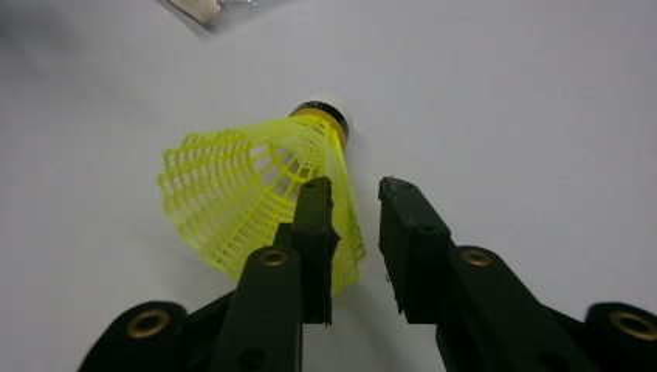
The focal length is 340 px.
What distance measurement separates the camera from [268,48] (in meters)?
0.20

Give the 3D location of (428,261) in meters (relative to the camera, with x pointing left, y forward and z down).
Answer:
(-0.022, 0.073, 0.016)

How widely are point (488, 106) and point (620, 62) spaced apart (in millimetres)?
104

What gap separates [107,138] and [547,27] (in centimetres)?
27.2

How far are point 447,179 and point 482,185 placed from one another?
16 millimetres

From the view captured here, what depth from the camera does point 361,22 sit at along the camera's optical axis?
0.21 meters

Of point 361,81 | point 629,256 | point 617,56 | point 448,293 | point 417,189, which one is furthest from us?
point 617,56

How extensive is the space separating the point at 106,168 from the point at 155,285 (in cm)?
6.1

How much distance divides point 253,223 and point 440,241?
0.07 metres

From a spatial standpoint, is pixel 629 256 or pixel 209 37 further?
pixel 209 37

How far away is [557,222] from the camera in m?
0.14

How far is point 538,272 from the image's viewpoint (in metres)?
0.13

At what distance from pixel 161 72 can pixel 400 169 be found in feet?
0.45

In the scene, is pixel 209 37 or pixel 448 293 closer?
pixel 448 293

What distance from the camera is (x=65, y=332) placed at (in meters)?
0.11

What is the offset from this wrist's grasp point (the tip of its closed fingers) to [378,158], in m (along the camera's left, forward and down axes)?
(-0.015, 0.044, -0.019)

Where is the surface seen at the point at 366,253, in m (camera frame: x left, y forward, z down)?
(-0.015, 0.130, 0.026)

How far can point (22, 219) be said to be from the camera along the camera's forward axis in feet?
0.43

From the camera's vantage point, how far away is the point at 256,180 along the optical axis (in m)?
0.13

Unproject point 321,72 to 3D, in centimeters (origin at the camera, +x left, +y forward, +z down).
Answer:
(0.4, 18.7, -6.3)

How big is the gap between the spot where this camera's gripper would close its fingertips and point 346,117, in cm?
4.3

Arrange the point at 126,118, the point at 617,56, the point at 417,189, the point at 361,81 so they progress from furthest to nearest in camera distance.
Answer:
the point at 617,56 → the point at 361,81 → the point at 126,118 → the point at 417,189

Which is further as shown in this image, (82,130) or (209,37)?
(209,37)

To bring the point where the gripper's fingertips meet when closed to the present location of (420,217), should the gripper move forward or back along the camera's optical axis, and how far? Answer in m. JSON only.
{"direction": "back", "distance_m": 0.036}

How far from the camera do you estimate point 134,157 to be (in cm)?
14.9

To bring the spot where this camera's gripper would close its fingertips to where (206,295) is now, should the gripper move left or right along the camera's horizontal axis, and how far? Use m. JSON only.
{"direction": "left", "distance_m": 0.052}

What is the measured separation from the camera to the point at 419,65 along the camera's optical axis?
19.5 cm
